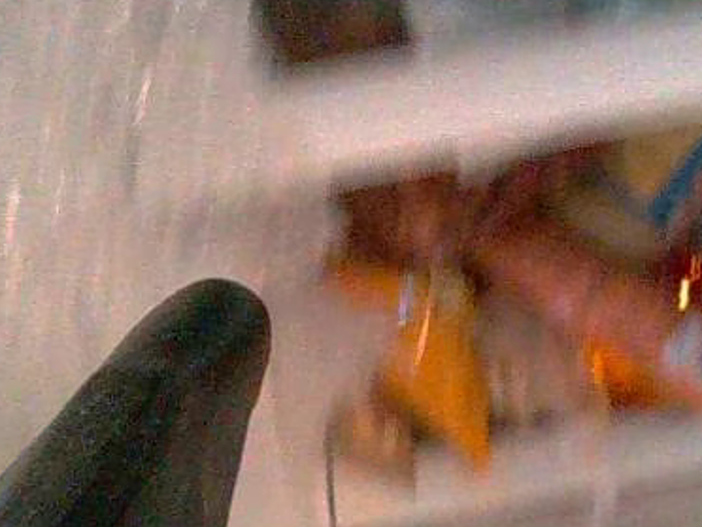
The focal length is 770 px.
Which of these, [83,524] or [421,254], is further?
[421,254]

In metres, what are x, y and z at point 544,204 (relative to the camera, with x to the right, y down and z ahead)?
(0.079, -0.024, 0.307)

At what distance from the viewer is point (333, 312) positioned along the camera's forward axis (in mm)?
298

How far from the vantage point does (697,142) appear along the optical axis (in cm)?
29.7

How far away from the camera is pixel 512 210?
30.6 centimetres

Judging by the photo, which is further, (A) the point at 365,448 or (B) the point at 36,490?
(A) the point at 365,448

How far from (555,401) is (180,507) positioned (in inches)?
10.48

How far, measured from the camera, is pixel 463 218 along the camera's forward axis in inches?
12.03

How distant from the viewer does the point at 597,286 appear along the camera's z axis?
0.300 metres

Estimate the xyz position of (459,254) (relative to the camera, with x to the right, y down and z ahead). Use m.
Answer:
(0.044, -0.004, 0.310)

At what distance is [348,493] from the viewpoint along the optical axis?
32.7cm

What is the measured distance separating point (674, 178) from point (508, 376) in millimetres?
107

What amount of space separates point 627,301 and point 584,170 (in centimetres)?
5.6

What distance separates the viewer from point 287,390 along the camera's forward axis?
0.285m

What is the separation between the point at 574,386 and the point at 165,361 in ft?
0.865

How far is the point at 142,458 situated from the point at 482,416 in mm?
265

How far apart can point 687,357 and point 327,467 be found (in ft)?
0.518

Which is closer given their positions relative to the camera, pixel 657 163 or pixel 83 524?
pixel 83 524

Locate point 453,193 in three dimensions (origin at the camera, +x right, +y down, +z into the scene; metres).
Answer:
(0.041, -0.028, 0.301)

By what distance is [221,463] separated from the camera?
0.085 meters

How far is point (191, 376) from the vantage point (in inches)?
3.09
